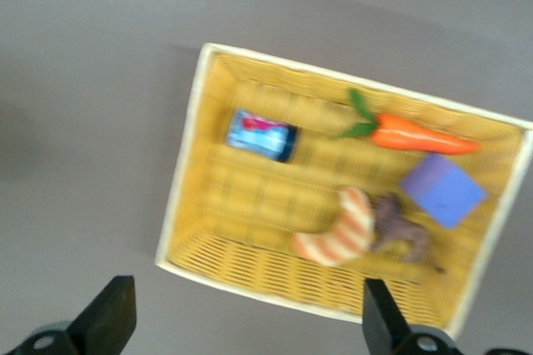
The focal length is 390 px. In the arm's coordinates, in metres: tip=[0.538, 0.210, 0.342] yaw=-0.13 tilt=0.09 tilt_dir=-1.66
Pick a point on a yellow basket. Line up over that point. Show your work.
Yellow basket: at (237, 205)
Going straight down, the gripper lands at: (266, 146)
Gap right in the image ≈ -0.041 m
Gap up in the image ≈ -0.090 m
Image right, in the arm's axes = (cos(yaw), sin(yaw)) = (cos(-0.13), sin(-0.13)) = (0.992, -0.130)
Image up, in the arm's axes = (-sin(yaw), cos(yaw)) = (0.130, 0.992)
Move = gap right × image right + gap up × image up = -0.041 × (0.992, -0.130) + (-0.090) × (0.130, 0.992) = (-0.052, -0.084) m
New position = tip + move = (0.538, 0.210) + (-0.052, -0.084) = (0.486, 0.126) m
Distance to move = √((-0.052)² + (-0.084)²) = 0.099 m
Lined up already (within 0.02 m)? 0.099 ≥ 0.02, so no
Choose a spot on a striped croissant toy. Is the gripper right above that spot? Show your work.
Striped croissant toy: at (349, 239)
Going straight down, the gripper lands at: (266, 146)
Gap right in the image ≈ 0.101 m
Gap up in the image ≈ -0.125 m
Image right, in the arm's axes = (cos(yaw), sin(yaw)) = (cos(-0.13), sin(-0.13)) = (0.992, -0.130)
Image up, in the arm's axes = (-sin(yaw), cos(yaw)) = (0.130, 0.992)
Move = gap right × image right + gap up × image up = 0.101 × (0.992, -0.130) + (-0.125) × (0.130, 0.992) = (0.084, -0.137) m
New position = tip + move = (0.538, 0.210) + (0.084, -0.137) = (0.622, 0.073) m
Distance to move = √(0.084² + (-0.137)²) = 0.161 m
Lined up (within 0.02 m)? 0.161 ≥ 0.02, so no
